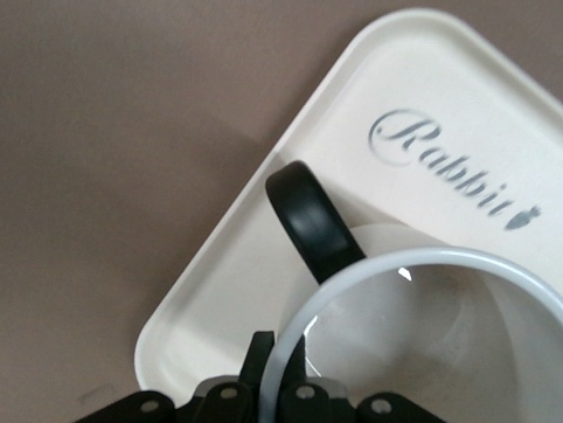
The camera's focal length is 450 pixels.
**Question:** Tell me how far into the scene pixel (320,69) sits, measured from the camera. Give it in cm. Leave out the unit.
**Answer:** 19.6

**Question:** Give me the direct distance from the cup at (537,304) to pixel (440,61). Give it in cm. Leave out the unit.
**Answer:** 11.4

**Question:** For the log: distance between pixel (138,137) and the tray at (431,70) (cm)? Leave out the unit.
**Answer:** 13.2

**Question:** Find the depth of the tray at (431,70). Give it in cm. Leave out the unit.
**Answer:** 19.0

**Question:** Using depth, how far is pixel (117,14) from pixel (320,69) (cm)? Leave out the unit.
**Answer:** 9.0

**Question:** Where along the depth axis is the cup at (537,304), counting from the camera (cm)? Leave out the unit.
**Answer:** 11.9

